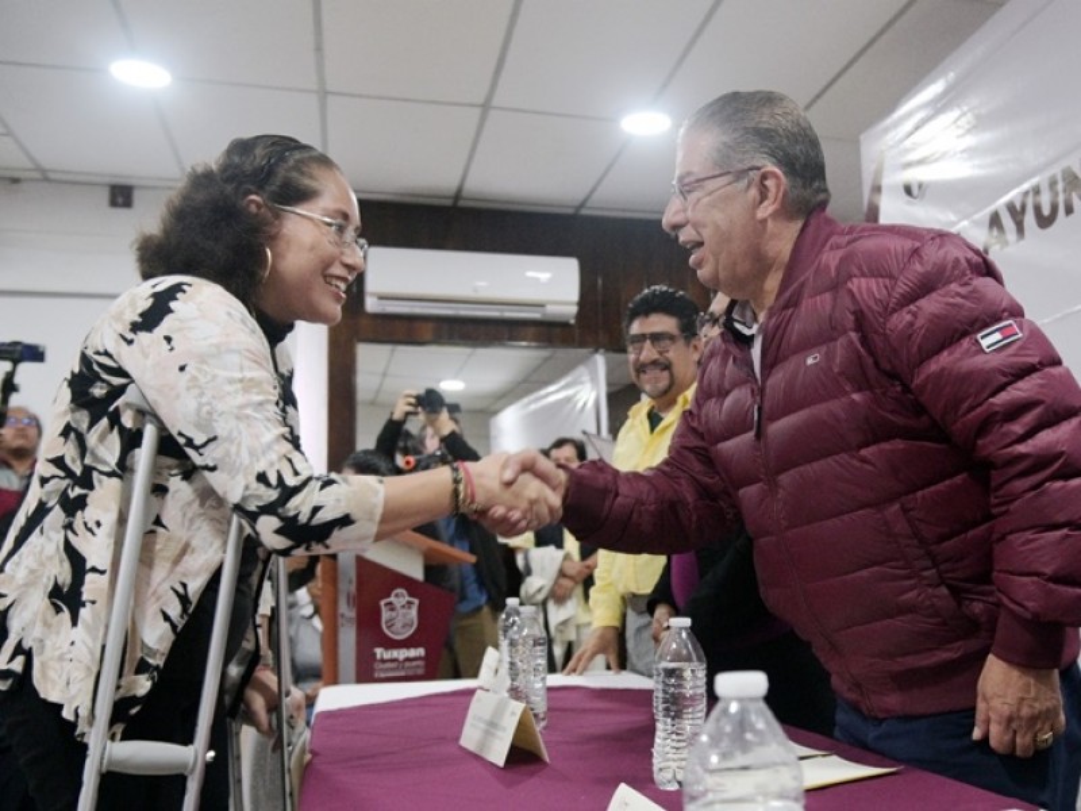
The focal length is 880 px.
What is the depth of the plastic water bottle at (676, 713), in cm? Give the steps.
Opposite edges: (680, 616), (679, 789)
Physical span ~ 22.6 cm
Apparent span = sqrt((680 - 679)**2 + (789 - 616)**2) = 173 px
Depth = focal length * physical span / apparent span = 880 * 22.6 / 173 = 115.0 cm
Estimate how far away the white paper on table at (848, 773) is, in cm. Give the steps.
Opposite edges: (803, 787), (899, 768)
Physical span ~ 10.4 cm
Apparent span = sqrt((899 - 803)**2 + (787 - 768)**2) = 98 px
Depth = focal length * physical span / apparent span = 880 * 10.4 / 98 = 93.4 cm
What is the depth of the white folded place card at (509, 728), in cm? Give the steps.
Opposite edges: (459, 743), (544, 743)
Physical span ~ 10.5 cm
Apparent span = 544 - 459 = 85 px
Depth = focal length * physical span / apparent span = 880 * 10.5 / 85 = 108.7 cm
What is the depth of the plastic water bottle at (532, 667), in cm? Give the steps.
Opposite edges: (536, 606), (536, 726)
Physical span ~ 19.9 cm
Apparent span = 726 - 606 = 120 px
Depth = focal length * physical span / apparent span = 880 * 19.9 / 120 = 145.9 cm
